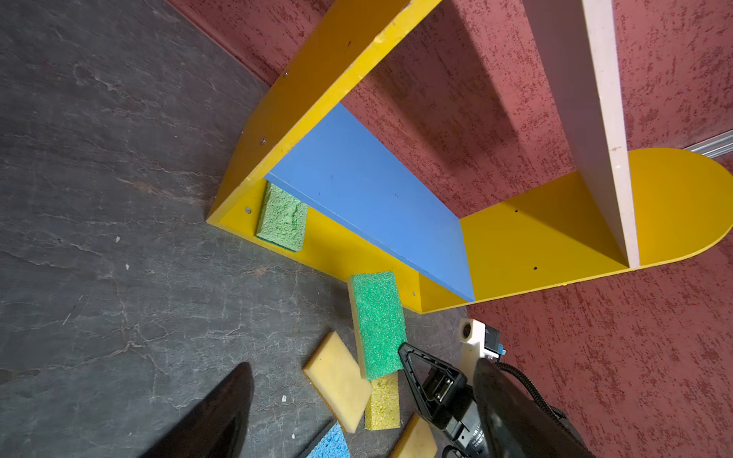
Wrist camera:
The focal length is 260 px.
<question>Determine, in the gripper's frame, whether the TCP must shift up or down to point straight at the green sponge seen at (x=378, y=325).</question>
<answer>down</answer>
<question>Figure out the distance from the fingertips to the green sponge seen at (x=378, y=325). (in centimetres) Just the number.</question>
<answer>24.1</answer>
